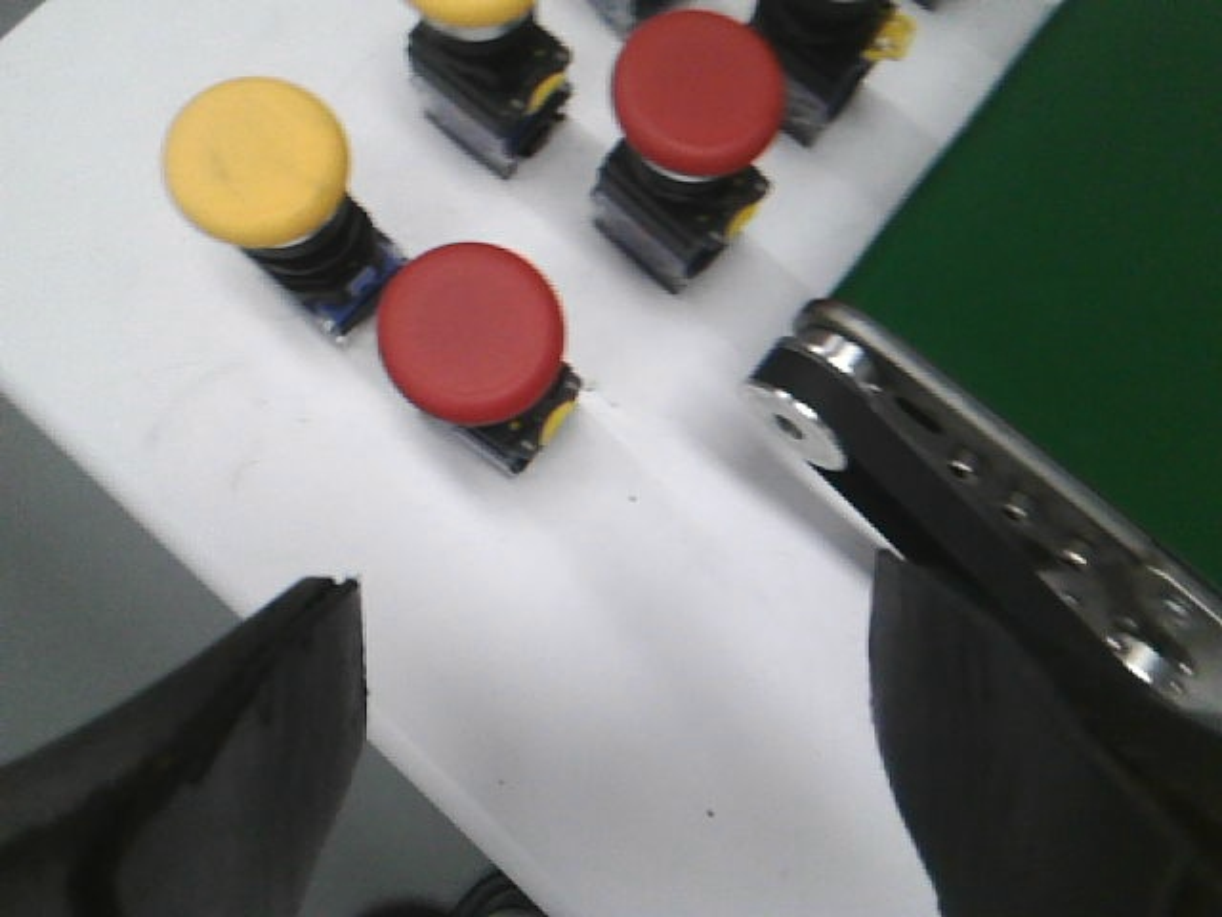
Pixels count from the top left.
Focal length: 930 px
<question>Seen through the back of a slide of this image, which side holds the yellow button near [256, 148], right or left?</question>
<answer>right</answer>
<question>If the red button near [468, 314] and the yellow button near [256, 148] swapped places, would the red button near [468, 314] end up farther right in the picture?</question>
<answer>no</answer>
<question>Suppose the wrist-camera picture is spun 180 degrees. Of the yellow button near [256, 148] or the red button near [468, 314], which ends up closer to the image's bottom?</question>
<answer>the yellow button</answer>
